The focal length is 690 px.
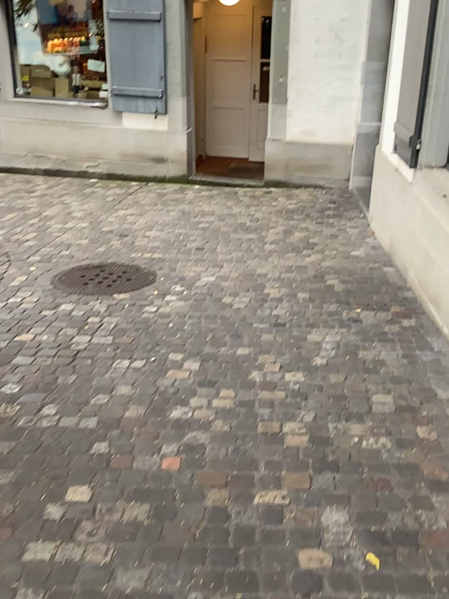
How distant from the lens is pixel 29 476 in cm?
263

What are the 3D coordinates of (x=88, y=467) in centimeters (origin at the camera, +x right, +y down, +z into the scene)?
(-52, 64, 268)

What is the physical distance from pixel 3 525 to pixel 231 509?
0.77m

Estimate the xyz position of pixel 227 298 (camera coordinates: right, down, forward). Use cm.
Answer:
(2, -1, 442)

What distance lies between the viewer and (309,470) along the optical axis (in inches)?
103

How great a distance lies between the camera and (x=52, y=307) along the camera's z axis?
432 centimetres

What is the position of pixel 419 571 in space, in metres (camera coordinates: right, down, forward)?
(0.59, 0.82, 2.10)

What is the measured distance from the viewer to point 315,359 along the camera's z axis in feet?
11.7

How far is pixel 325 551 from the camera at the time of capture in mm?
2199

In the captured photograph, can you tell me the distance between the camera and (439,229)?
3.98m

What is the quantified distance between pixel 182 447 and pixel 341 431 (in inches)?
26.2

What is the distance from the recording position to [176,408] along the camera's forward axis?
312 cm

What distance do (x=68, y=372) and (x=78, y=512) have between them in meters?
1.15

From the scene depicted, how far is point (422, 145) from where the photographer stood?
15.3 feet

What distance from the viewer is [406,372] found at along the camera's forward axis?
340cm

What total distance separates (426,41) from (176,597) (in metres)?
3.99
